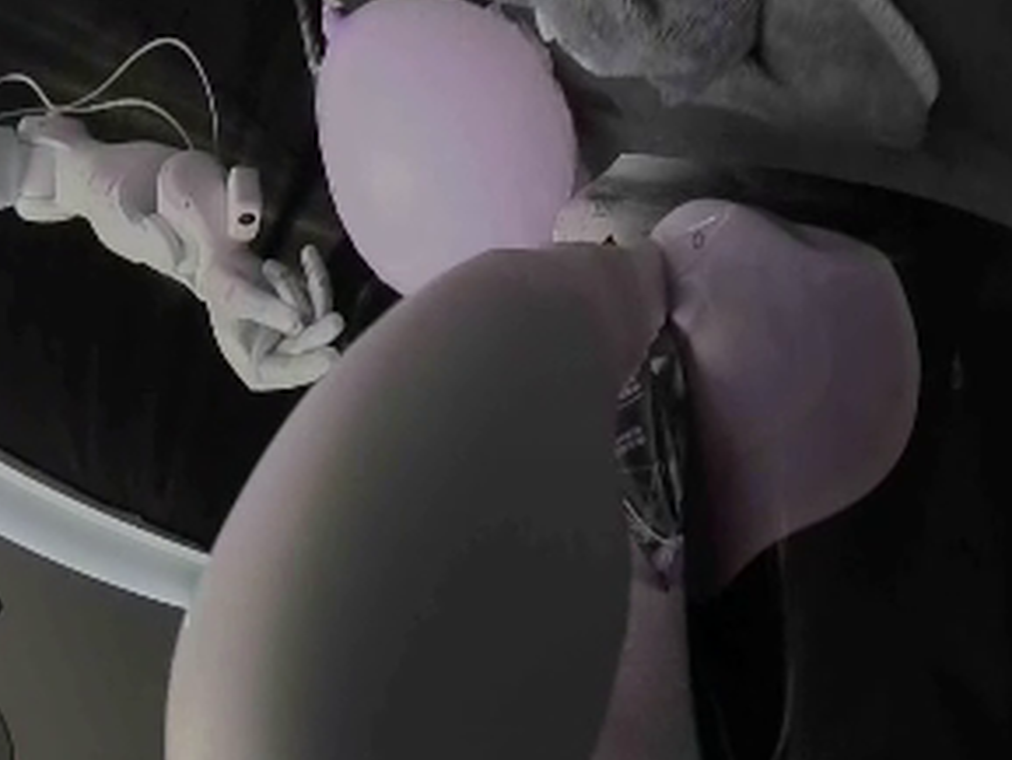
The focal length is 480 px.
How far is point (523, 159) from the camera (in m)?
0.256
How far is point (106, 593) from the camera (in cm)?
110.7
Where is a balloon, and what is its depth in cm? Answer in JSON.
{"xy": [446, 131], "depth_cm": 24.2}
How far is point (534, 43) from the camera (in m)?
0.261
